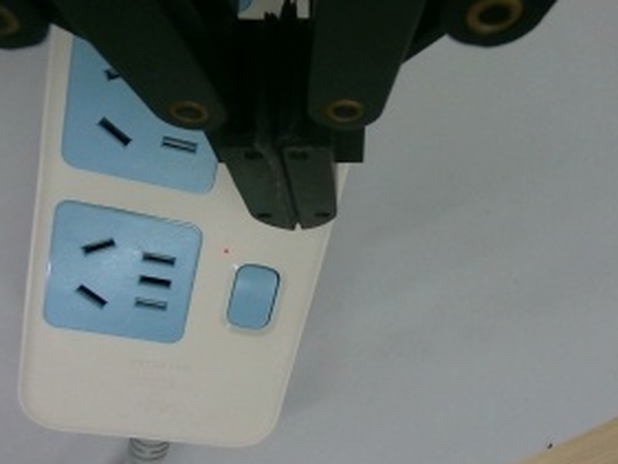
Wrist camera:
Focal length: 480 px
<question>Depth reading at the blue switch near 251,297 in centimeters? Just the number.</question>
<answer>12.6</answer>
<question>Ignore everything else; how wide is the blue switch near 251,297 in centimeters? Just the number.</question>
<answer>1.2</answer>
